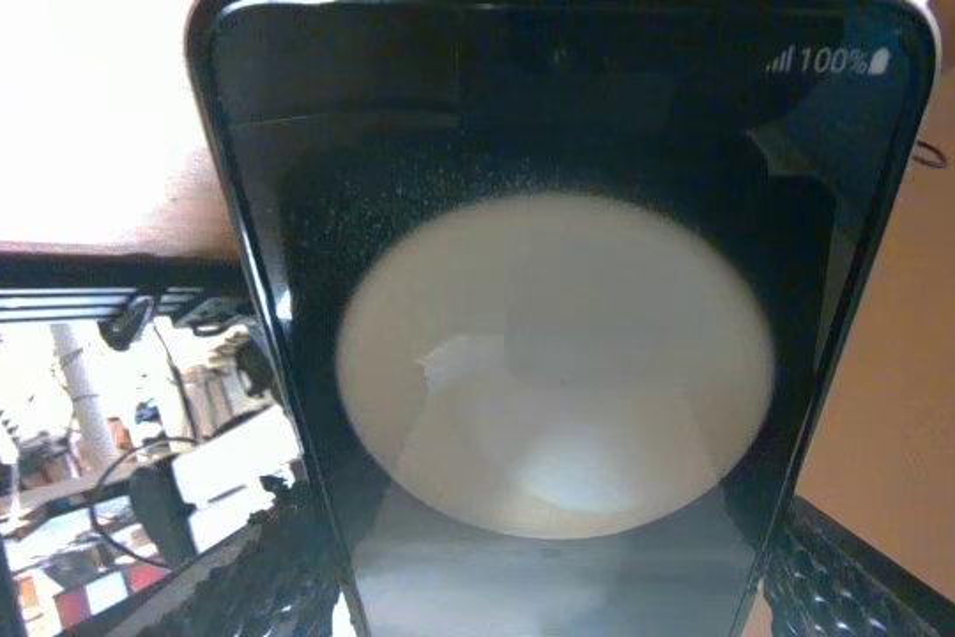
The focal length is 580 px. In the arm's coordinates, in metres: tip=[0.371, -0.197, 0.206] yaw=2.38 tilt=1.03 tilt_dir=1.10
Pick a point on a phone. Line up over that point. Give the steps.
Phone: at (563, 191)
Where the gripper would land: (555, 522)
Offset right in the picture ≈ 0.018 m
Offset up in the picture ≈ 0.039 m
Picture right, in the arm's axes = (cos(yaw), sin(yaw)) = (cos(2.38), sin(2.38)) = (-0.724, 0.690)
Picture up, in the arm's axes = (-sin(yaw), cos(yaw)) = (-0.690, -0.724)
Move = offset right · picture right + offset up · picture up = 0.018 · (-0.724, 0.690) + 0.039 · (-0.690, -0.724) = (-0.040, -0.016) m
Target = tip + move = (0.371, -0.197) + (-0.040, -0.016) = (0.331, -0.213) m
Length of the move = √((-0.040)² + (-0.016)²) = 0.043 m
Lined up to begin with (within 0.02 m)? 0.043 ≥ 0.02, so no
